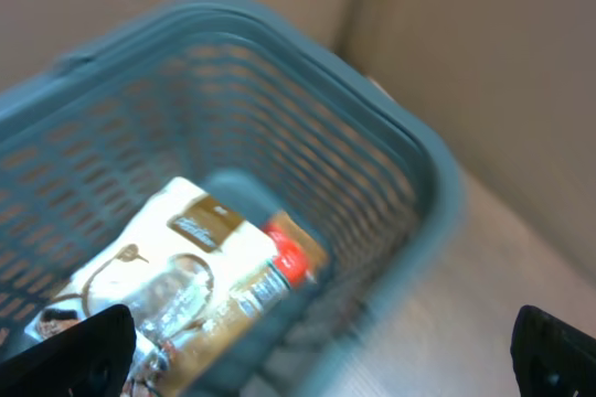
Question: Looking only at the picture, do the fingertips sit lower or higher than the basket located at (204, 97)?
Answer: Lower

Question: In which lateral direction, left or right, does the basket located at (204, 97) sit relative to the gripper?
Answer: left

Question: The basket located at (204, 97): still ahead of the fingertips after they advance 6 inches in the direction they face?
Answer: Yep

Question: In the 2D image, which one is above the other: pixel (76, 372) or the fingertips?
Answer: The fingertips

